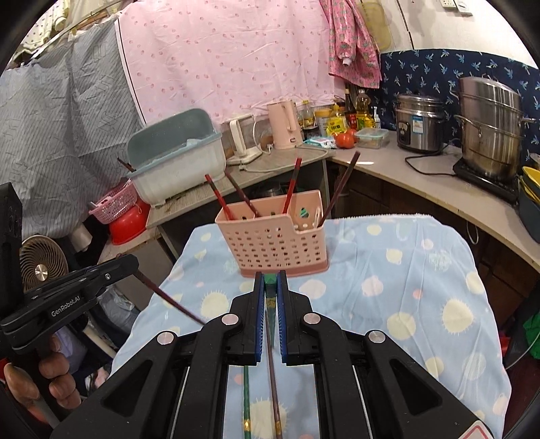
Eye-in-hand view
is the green chopstick at (270, 287) closer than 260 mm to the camera
Reply YES or NO.
Answer: YES.
is the spot at (394, 67) closer than 1800 mm to the camera
Reply YES or NO.
Answer: YES.
is the spot at (149, 327) closer than 900 mm to the camera
Reply YES or NO.
Answer: YES.
is the spot at (226, 112) closer than 2000 mm to the camera
Reply YES or NO.
Answer: YES.
is the spot at (406, 72) closer than 300 mm to the camera
Reply YES or NO.
Answer: NO.
is the spot at (418, 206) closer than 400 mm to the camera
Reply YES or NO.
Answer: NO.
